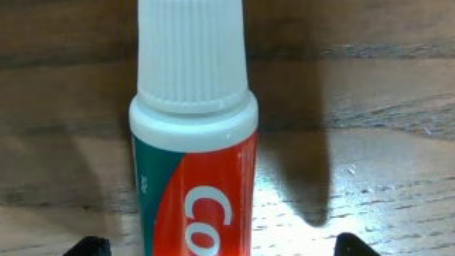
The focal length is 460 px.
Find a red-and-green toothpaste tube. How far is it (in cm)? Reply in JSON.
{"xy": [195, 102], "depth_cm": 7.1}
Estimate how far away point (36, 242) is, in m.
0.105
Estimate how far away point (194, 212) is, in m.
0.075
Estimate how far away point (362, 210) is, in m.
0.103
